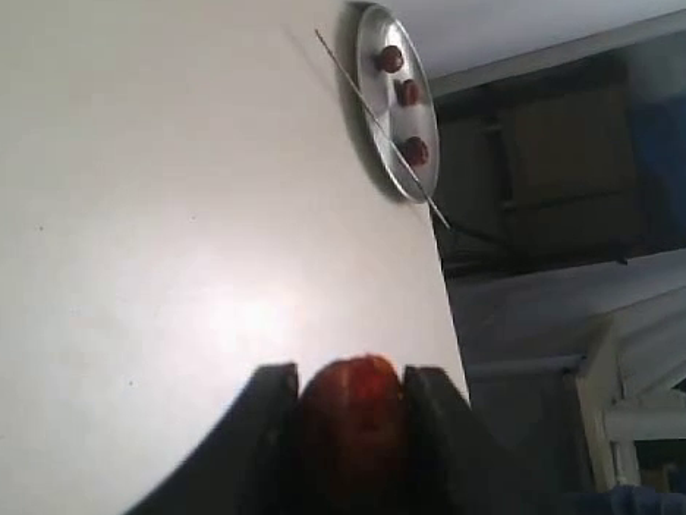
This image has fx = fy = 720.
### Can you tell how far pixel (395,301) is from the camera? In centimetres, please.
~66.5 cm

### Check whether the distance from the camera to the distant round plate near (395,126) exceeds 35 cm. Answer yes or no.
yes

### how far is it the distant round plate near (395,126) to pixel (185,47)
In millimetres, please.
~344 mm

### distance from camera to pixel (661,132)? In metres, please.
~3.060 m

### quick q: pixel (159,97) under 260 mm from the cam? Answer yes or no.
no

